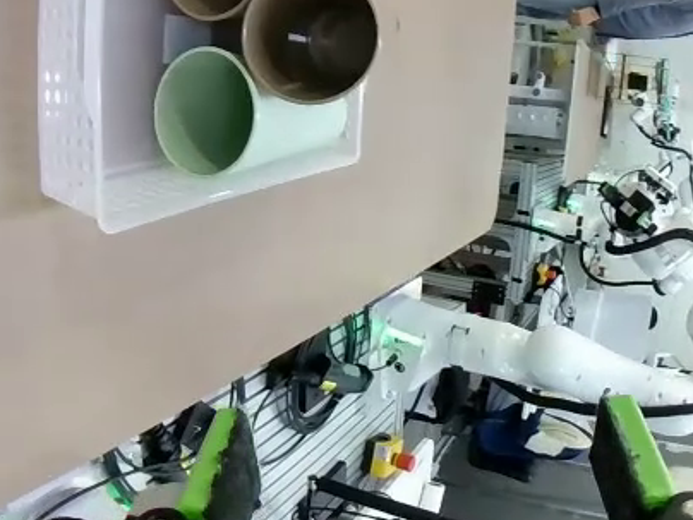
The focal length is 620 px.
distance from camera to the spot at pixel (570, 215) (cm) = 284.9
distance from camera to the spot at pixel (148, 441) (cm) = 64.1
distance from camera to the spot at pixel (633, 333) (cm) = 278.5
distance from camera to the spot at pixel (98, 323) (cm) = 40.8
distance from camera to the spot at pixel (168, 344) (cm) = 47.6
